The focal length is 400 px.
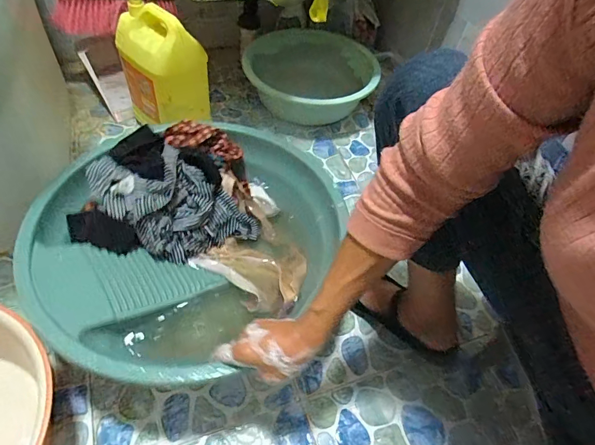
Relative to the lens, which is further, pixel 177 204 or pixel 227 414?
pixel 177 204

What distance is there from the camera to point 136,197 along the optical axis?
2.067 ft

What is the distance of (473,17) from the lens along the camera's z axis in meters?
0.96

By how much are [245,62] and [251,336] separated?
2.625ft

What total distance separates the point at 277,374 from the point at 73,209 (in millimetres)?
454

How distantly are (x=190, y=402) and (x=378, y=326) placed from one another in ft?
1.10

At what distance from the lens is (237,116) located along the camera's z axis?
1092 millimetres

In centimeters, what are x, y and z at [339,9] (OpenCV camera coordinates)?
(12.1, -62.0, 115.7)

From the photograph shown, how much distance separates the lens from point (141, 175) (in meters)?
0.65

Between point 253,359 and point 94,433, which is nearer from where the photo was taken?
point 253,359

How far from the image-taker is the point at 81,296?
1.830ft

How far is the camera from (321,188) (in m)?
0.75

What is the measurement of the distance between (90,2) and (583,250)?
4.026 feet

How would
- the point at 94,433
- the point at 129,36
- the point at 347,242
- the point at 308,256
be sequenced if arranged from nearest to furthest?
1. the point at 347,242
2. the point at 94,433
3. the point at 308,256
4. the point at 129,36

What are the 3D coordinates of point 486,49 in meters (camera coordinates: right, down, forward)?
(0.139, -0.127, 0.293)

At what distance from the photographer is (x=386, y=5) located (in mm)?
1157

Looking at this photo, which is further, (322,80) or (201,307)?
(322,80)

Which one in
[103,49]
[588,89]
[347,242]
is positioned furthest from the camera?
[103,49]

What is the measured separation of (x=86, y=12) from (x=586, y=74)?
3.927 feet

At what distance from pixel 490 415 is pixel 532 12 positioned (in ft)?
2.02

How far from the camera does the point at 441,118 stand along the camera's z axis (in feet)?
1.10

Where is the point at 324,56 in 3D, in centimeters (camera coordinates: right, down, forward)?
(8.2, -50.1, 120.0)

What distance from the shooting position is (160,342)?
1.908ft
